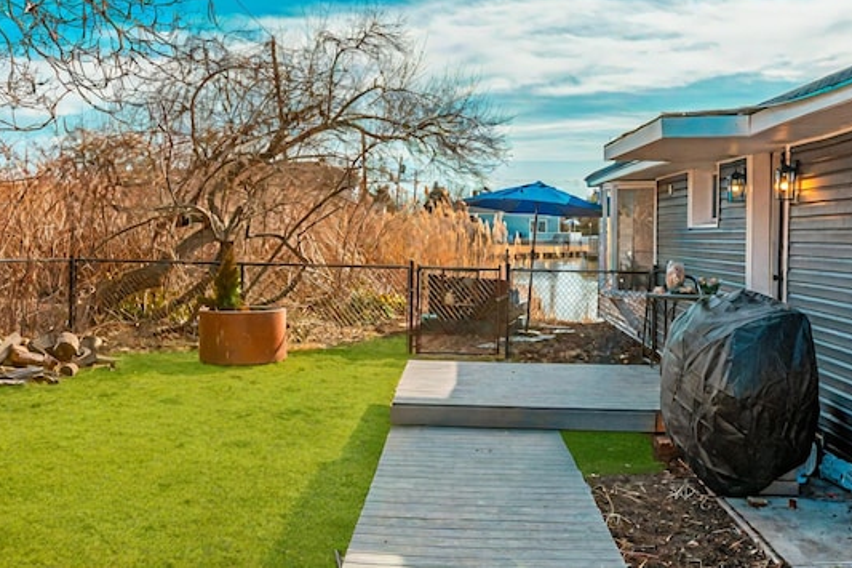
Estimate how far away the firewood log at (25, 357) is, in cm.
644.1
